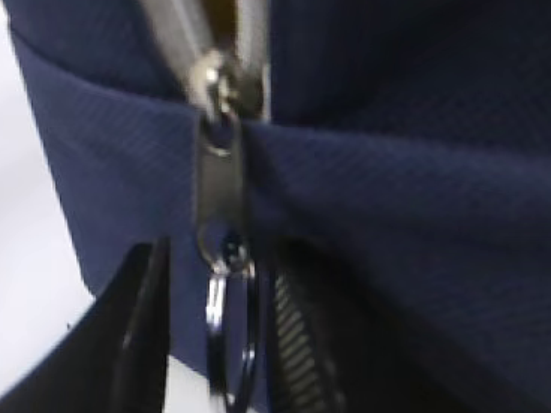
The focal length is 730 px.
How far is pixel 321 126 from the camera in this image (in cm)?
9.6

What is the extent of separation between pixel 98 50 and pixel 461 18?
0.050 m

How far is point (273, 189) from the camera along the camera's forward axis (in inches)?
4.23

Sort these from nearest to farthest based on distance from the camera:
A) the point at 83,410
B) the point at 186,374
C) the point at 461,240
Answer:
the point at 83,410, the point at 461,240, the point at 186,374

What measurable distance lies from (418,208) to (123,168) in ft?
0.164

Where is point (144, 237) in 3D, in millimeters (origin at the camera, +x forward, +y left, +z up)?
(134, 24, -6)

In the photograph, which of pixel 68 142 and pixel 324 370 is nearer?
pixel 324 370

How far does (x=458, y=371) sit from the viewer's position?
0.376ft

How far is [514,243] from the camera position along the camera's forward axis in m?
0.093

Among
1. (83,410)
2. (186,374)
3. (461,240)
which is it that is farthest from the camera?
(186,374)

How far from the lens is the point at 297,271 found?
0.105 metres

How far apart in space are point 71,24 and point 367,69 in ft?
0.138

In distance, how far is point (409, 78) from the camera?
0.087 meters

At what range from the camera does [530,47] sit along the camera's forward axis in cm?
7.8

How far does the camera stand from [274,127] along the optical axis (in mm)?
98

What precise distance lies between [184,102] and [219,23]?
0.56 inches

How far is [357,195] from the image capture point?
10.0 cm

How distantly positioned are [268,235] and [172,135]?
0.87 inches

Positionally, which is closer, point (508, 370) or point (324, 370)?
point (324, 370)

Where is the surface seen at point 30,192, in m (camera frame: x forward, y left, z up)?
(0.245, 0.083, 0.005)

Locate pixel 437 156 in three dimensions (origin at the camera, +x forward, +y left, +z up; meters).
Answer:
(0.090, -0.020, 0.006)

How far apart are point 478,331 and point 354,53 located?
0.151ft

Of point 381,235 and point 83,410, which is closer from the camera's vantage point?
point 83,410
